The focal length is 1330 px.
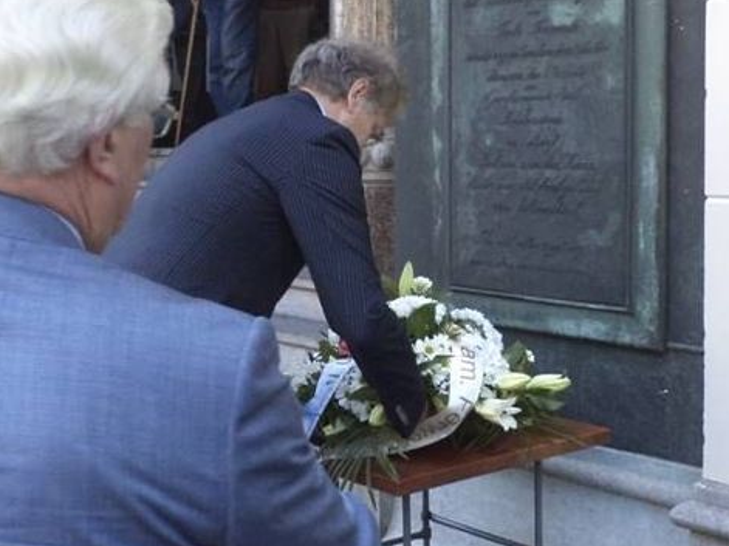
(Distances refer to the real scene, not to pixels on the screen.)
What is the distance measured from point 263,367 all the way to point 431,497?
3225mm

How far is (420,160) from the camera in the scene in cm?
440

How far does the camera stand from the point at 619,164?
3.68 meters

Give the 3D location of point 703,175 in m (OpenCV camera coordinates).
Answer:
(0.89, -0.26, 3.47)

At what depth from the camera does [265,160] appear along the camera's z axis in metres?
2.87

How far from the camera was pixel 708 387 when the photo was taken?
3394mm

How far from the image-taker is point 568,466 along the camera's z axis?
3.87 m

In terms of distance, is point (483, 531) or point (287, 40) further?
point (287, 40)

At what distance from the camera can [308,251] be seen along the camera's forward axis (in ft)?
9.39

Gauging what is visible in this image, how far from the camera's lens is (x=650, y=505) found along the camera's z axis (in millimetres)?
3663

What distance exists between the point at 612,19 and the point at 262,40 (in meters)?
4.03

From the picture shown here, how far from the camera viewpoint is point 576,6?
12.3ft

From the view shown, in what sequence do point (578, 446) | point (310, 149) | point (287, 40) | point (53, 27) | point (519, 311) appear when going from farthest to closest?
point (287, 40)
point (519, 311)
point (578, 446)
point (310, 149)
point (53, 27)

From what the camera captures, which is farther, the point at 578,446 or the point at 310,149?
the point at 578,446

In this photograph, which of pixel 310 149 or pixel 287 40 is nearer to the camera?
pixel 310 149

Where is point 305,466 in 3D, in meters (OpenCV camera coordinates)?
(-0.06, 0.19, 1.32)

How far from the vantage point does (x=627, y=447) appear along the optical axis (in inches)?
150

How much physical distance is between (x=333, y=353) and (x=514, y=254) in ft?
2.75

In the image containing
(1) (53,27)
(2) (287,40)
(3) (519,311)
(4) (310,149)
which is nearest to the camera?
(1) (53,27)

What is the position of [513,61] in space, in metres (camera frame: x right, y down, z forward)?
(0.45, -0.64, 3.98)

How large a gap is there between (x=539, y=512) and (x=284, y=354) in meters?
1.66

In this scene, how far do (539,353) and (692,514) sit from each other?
2.71ft

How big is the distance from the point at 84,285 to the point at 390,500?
3.46 meters
